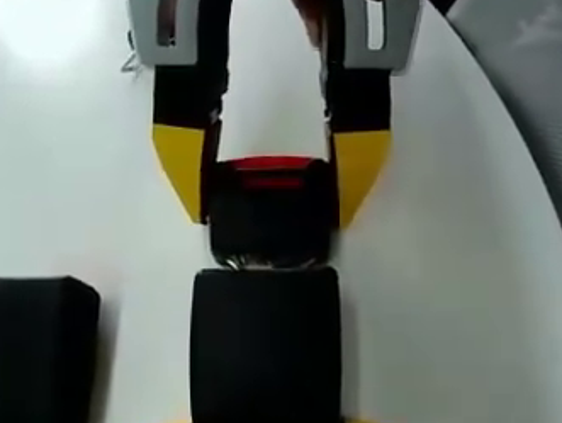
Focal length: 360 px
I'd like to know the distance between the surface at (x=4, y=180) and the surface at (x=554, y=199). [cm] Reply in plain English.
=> About 35.8 cm, straight-line.
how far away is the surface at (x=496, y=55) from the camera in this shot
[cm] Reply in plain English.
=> That's 23.6 cm.
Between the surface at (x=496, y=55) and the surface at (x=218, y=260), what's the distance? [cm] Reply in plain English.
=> approx 26.8 cm
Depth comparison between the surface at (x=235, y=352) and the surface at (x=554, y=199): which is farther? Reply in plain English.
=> It would be the surface at (x=554, y=199).
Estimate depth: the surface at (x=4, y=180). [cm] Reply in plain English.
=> Maybe 18.4 cm.
